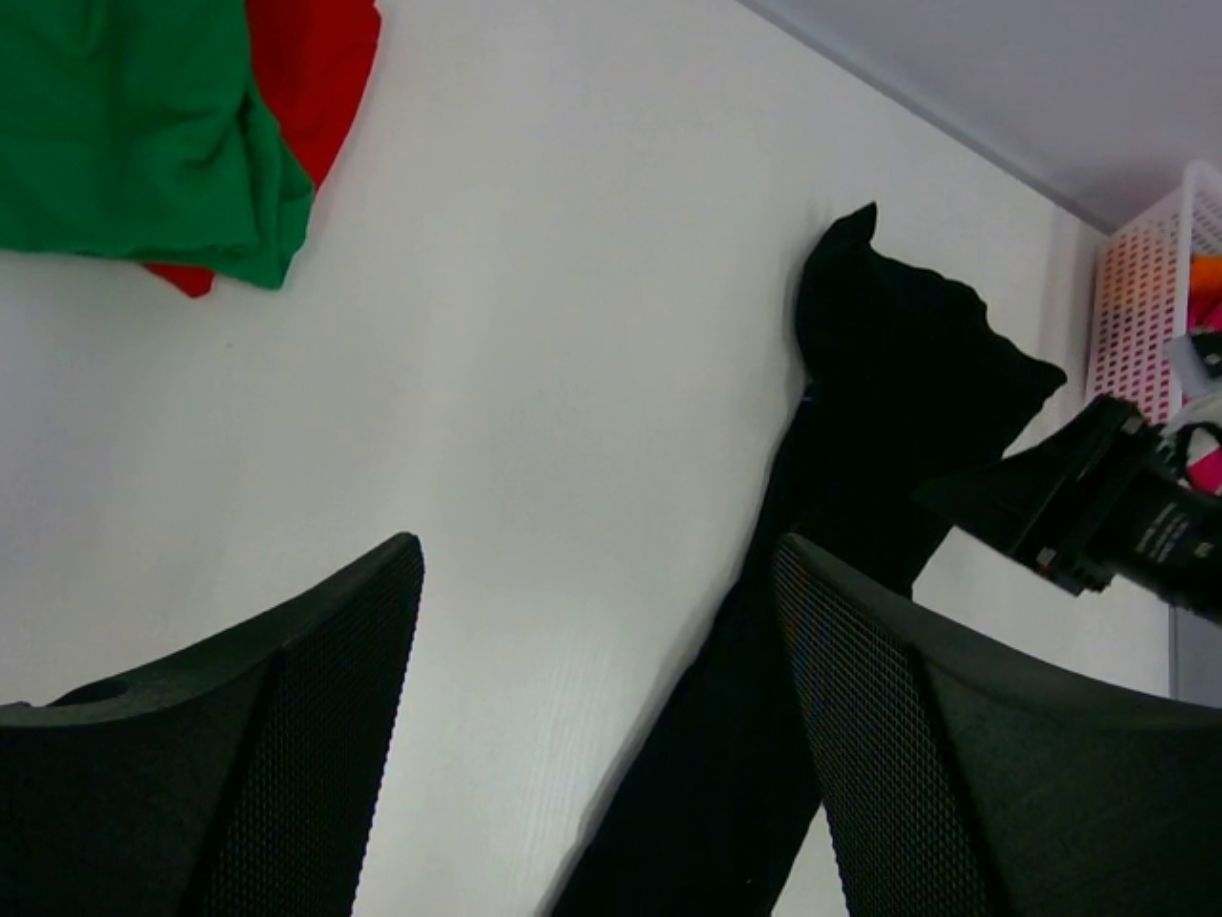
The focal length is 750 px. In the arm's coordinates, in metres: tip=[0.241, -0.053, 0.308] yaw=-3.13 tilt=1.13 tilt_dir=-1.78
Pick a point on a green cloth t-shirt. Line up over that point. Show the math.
Green cloth t-shirt: pixel (142, 148)
Where the gripper would land: (367, 594)
Gap right in the picture ≈ -0.123 m
Gap up in the picture ≈ 0.199 m
Picture right, in the arm's axes = (cos(yaw), sin(yaw)) = (cos(-3.13), sin(-3.13)) = (-1.000, -0.012)
Picture up, in the arm's axes = (-sin(yaw), cos(yaw)) = (0.012, -1.000)
Move = gap right · picture right + gap up · picture up = -0.123 · (-1.000, -0.012) + 0.199 · (0.012, -1.000) = (0.125, -0.198) m
New position = tip + move = (0.241, -0.053) + (0.125, -0.198) = (0.366, -0.251) m
Distance to move = √(0.125² + (-0.198)²) = 0.234 m
Lined up already (within 0.02 m)? 0.234 ≥ 0.02, so no
